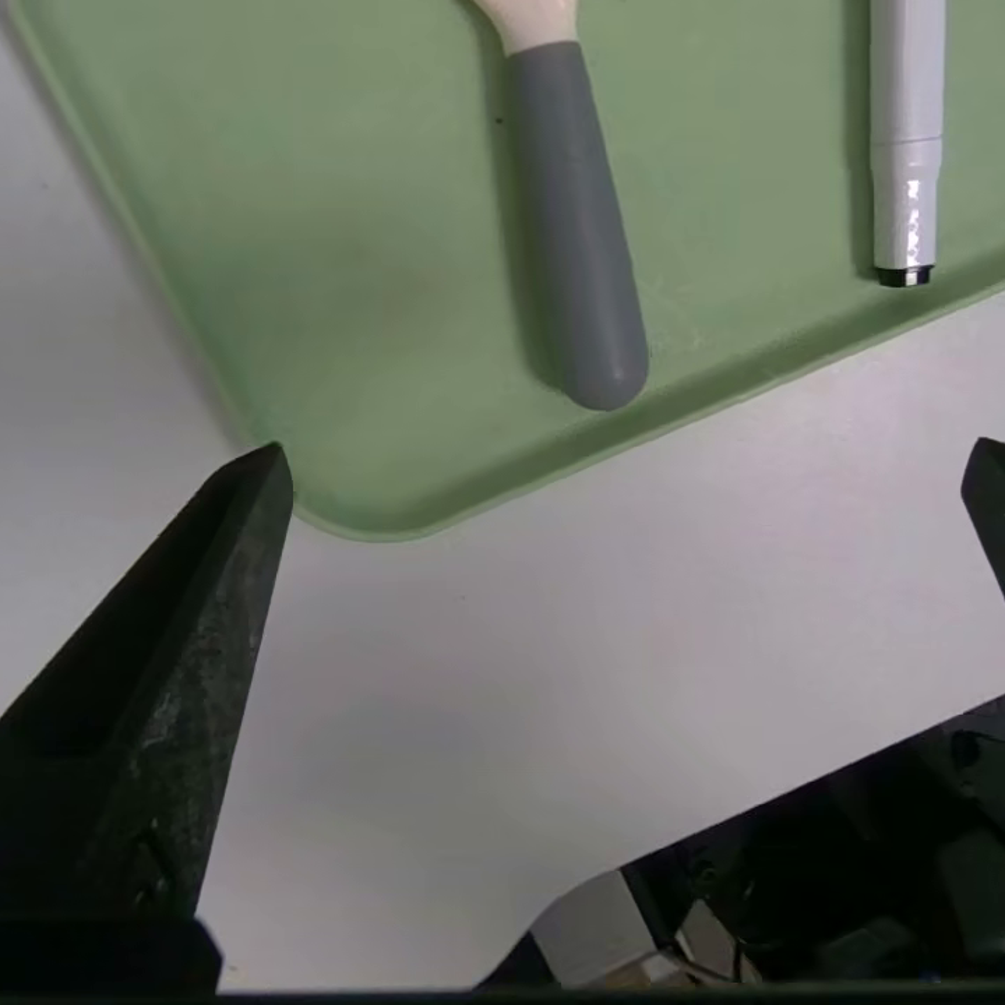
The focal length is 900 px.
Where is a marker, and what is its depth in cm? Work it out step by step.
Pixel: (917, 78)
Opposite edges: (871, 143), (941, 143)
Apparent span = 941 - 871 = 70 px
Physical span ≈ 1.6 cm
Depth = focal length · physical span / apparent span = 900 · 1.6 / 70 = 20.6 cm
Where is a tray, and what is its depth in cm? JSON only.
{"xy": [285, 123], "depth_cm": 20.8}
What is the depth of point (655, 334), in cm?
23.9
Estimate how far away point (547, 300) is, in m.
0.225
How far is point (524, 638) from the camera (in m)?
0.264
